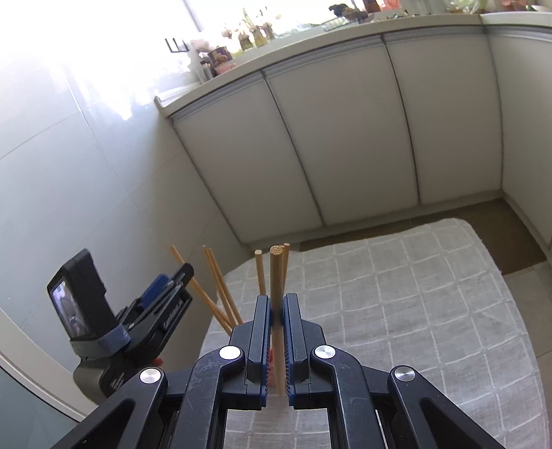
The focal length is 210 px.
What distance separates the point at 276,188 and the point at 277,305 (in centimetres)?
80.6

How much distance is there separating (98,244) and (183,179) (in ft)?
1.323

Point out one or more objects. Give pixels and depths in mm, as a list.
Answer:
- single chopstick (276, 287): 113 mm

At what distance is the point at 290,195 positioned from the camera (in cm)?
90.5

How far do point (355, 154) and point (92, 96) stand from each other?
839mm

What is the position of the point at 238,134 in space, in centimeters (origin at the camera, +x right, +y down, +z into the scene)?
(-12.7, -32.0, 78.5)

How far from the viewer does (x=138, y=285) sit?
566 mm

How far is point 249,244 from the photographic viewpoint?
1.080 metres

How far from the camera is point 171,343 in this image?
62.5 centimetres

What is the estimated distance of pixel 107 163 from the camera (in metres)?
0.520

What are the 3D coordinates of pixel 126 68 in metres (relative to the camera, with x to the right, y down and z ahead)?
(-0.489, -0.526, 0.563)

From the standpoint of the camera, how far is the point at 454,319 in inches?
10.90

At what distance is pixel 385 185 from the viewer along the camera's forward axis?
0.815 metres

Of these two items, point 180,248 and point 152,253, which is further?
point 180,248

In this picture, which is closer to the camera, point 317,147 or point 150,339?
point 150,339

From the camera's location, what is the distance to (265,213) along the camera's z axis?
97.2 cm

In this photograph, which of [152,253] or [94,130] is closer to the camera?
[94,130]

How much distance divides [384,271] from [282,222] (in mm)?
613
